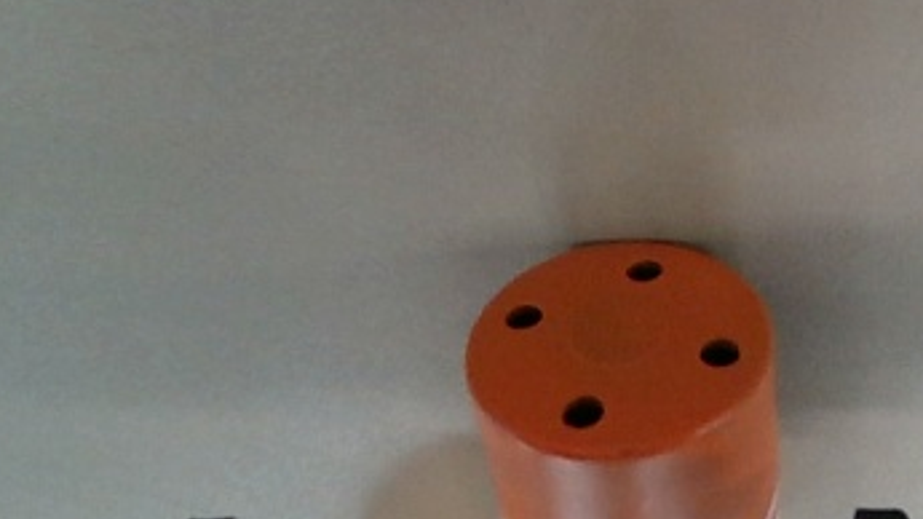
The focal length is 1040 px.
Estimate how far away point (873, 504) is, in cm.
19.7
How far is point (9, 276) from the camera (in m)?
0.190
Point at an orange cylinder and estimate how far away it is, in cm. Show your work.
Pixel: (624, 359)
Edge pixels: (502, 511), (774, 494)
Apparent size = sqrt((774 - 502)^2 + (511 - 494)^2) = 273 px
Actual size ≈ 4.1 cm
Depth = focal length * actual size / apparent size = 1040 * 4.1 / 273 = 15.6 cm
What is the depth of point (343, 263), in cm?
17.9
